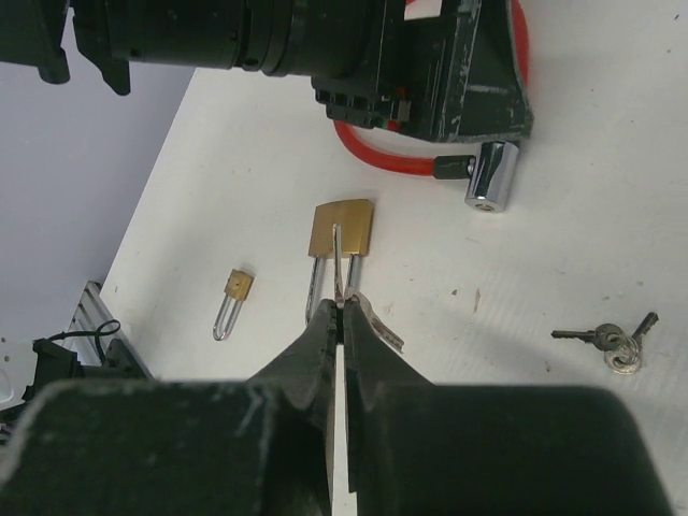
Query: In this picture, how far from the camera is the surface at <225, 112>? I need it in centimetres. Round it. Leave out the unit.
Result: 56
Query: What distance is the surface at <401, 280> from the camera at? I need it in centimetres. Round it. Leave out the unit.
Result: 30
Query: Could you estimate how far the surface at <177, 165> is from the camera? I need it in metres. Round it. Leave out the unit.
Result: 0.62
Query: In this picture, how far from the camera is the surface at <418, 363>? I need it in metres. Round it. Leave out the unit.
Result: 0.28
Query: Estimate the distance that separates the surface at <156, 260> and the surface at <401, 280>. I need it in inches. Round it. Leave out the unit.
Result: 16
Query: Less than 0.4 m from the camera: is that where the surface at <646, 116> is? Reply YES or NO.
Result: YES
